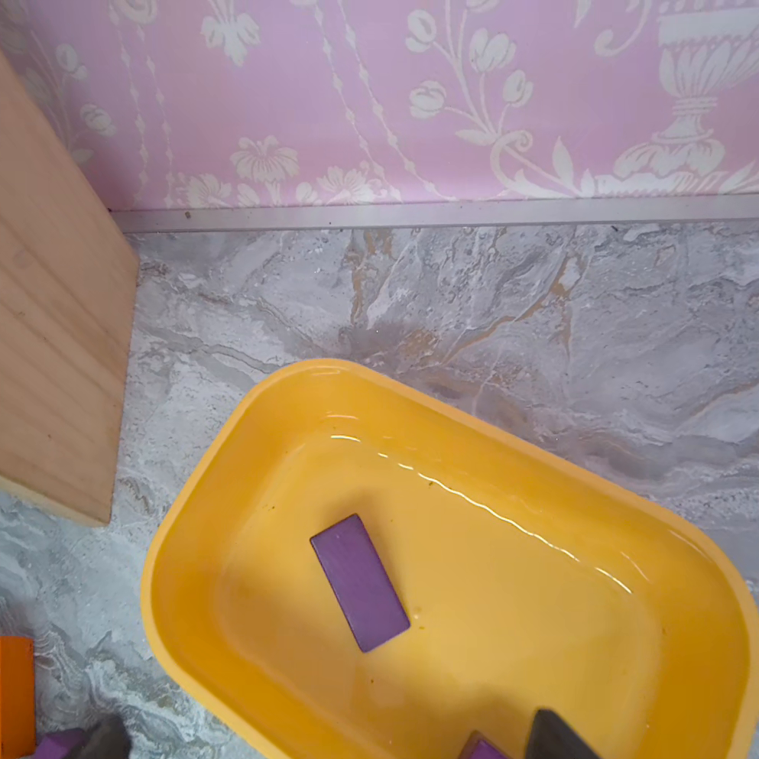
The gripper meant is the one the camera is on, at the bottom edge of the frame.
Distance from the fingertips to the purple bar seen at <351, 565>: 0.18 metres.
